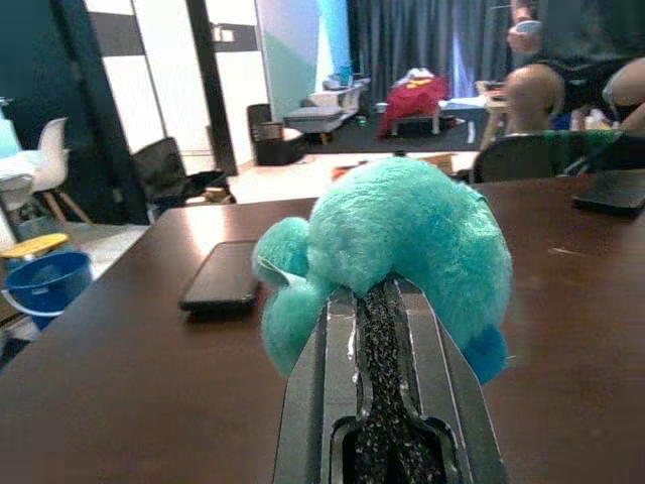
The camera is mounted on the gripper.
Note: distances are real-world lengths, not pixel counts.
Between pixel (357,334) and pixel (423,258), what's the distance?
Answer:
Looks like 3.9 centimetres.
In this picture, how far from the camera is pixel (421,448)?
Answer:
Around 6.3 centimetres.
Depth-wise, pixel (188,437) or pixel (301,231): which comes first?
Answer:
Pixel (301,231) is the nearer one.
